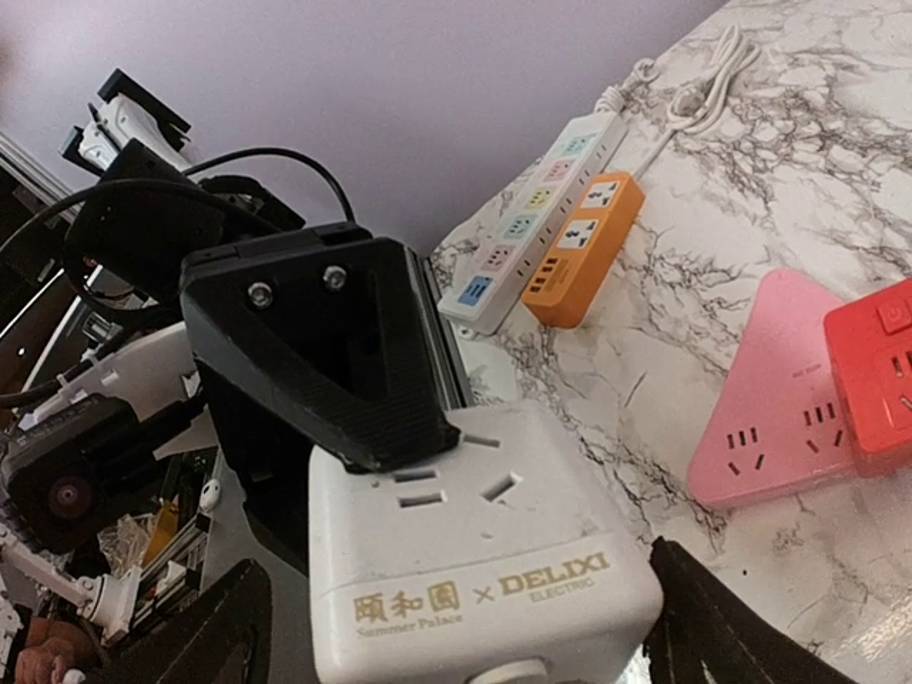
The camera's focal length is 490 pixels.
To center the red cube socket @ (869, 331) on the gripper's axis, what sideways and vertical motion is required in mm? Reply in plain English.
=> Correction is 158 millimeters to the right and 31 millimeters up.
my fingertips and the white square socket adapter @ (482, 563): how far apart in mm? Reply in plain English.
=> I'd put it at 30 millimeters.
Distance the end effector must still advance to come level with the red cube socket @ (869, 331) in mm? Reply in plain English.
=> Around 61 millimeters forward.
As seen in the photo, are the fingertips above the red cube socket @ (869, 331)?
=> No.
